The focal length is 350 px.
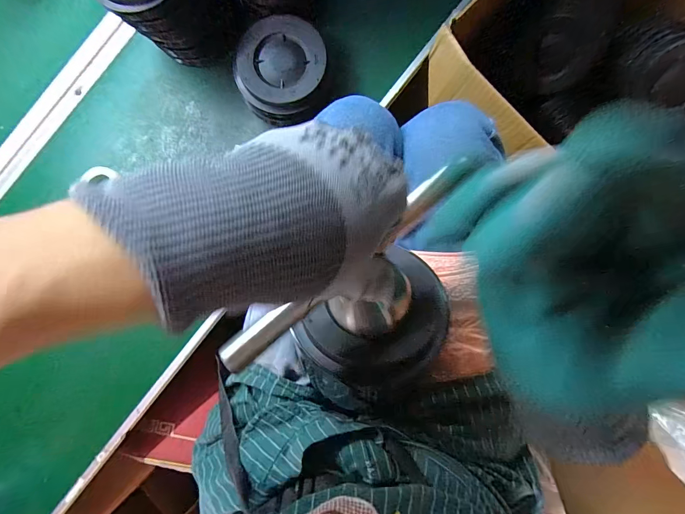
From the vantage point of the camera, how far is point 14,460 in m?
0.556

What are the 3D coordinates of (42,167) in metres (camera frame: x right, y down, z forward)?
(-0.397, -0.118, 0.457)

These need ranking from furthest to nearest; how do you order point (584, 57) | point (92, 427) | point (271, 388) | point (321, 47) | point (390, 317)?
point (92, 427) > point (584, 57) > point (321, 47) > point (271, 388) > point (390, 317)

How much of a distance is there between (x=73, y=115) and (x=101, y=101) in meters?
0.042

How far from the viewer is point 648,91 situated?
503 millimetres

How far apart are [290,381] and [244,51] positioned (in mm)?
393

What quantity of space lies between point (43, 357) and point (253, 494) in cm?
48.7

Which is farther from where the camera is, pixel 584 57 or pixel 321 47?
pixel 584 57

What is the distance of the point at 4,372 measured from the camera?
1.701 ft

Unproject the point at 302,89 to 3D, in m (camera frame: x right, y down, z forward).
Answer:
(-0.050, -0.209, 0.436)

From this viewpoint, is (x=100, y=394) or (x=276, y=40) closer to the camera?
(x=276, y=40)

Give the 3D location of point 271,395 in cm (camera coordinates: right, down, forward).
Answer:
(-7.6, 14.8, 37.0)

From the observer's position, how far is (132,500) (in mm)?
724

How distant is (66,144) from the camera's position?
1.538 feet

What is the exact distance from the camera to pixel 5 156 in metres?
0.474

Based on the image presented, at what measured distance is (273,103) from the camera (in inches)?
17.21

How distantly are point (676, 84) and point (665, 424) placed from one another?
1.466ft

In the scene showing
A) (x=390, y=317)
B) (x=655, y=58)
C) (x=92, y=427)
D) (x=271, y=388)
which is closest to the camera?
(x=390, y=317)

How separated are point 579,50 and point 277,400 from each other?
684mm

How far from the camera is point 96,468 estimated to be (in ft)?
1.526

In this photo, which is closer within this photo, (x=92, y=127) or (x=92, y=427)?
(x=92, y=127)

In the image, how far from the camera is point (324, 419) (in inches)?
13.22

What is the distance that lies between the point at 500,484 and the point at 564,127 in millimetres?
564
